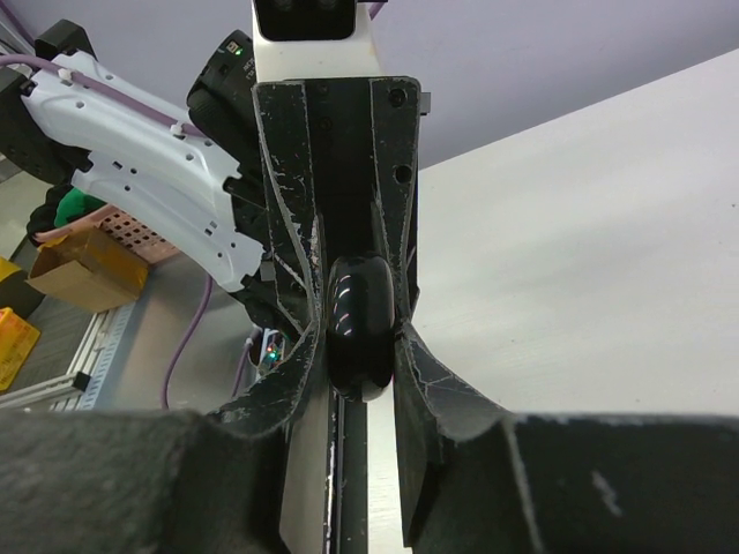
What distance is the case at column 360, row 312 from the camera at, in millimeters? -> 126
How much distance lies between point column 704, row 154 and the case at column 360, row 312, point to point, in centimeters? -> 56.8
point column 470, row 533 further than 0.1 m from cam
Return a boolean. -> False
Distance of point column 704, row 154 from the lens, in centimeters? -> 51.2
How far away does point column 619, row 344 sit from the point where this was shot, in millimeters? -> 431
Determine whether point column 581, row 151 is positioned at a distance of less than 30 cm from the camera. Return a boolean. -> False
